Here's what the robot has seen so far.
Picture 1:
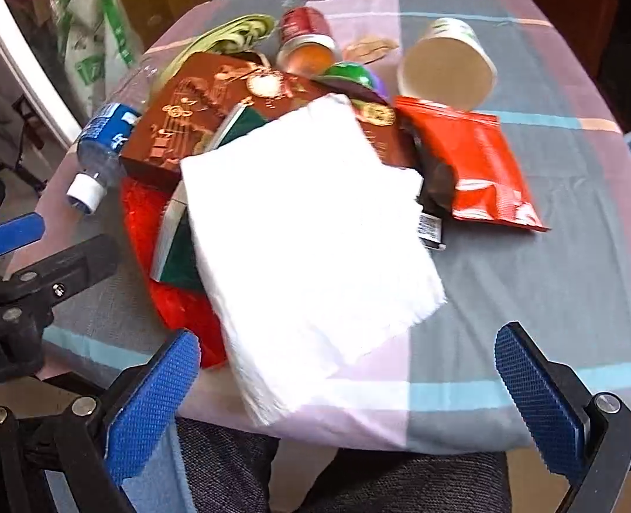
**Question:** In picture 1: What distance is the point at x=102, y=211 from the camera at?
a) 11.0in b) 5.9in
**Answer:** a

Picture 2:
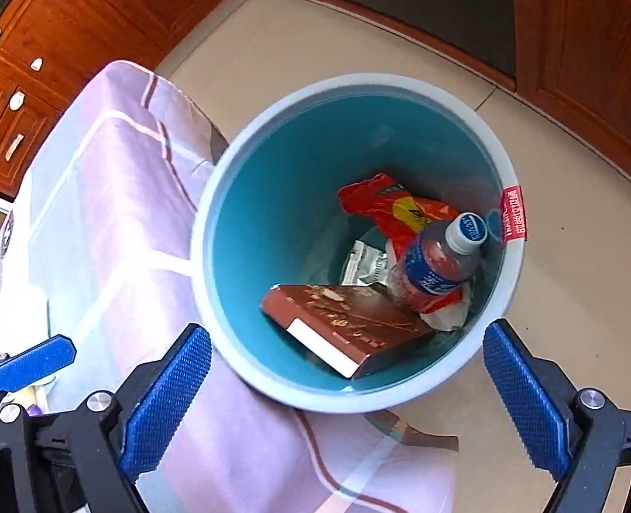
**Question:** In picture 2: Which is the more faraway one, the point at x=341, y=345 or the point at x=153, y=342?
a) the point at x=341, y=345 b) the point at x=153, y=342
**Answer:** a

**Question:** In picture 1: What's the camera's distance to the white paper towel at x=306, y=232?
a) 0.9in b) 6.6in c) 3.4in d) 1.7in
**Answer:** b

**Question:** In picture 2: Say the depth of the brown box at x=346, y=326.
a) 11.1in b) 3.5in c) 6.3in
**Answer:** a

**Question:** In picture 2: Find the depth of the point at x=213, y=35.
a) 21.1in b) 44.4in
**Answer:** b

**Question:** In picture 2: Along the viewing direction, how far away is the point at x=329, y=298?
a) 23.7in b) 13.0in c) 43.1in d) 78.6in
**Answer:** b

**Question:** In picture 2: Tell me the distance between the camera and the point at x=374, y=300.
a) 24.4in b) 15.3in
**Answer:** b

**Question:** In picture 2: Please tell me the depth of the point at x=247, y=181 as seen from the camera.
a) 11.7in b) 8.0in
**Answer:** a

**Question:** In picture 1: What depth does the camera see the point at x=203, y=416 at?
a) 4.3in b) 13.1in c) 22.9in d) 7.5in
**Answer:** d

